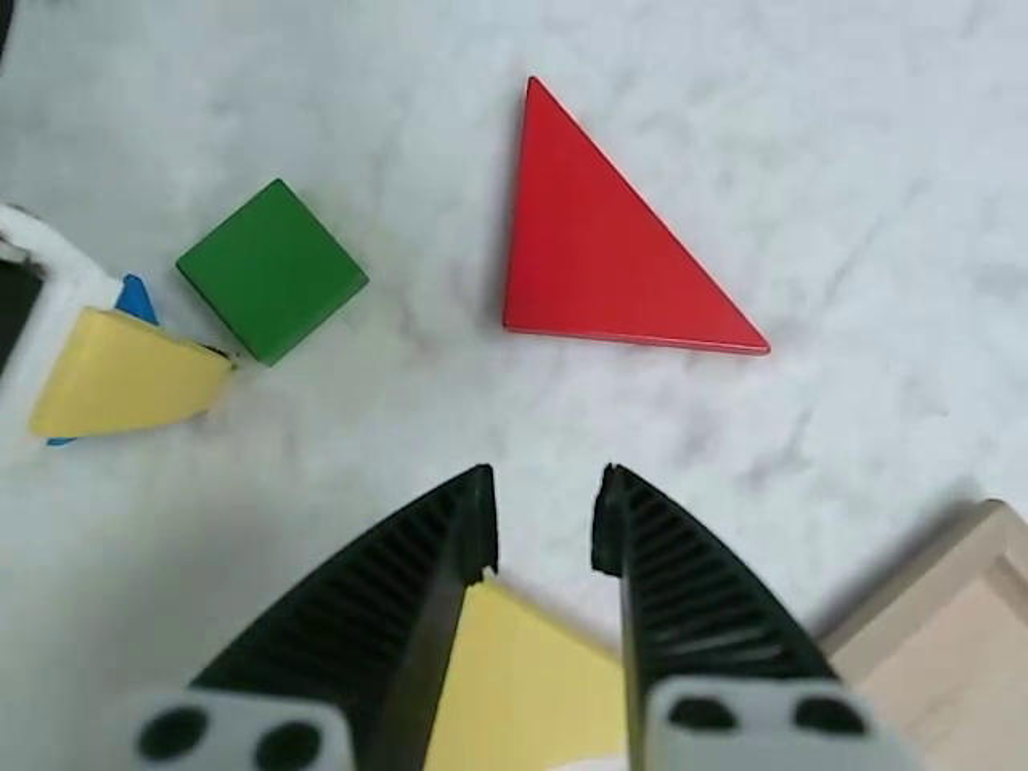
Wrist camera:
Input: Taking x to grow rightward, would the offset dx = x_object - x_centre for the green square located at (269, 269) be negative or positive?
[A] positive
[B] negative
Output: B
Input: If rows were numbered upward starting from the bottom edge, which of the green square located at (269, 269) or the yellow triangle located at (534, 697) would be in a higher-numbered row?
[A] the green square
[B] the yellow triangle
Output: A
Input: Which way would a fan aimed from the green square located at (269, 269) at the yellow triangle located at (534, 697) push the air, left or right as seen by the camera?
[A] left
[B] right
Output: B
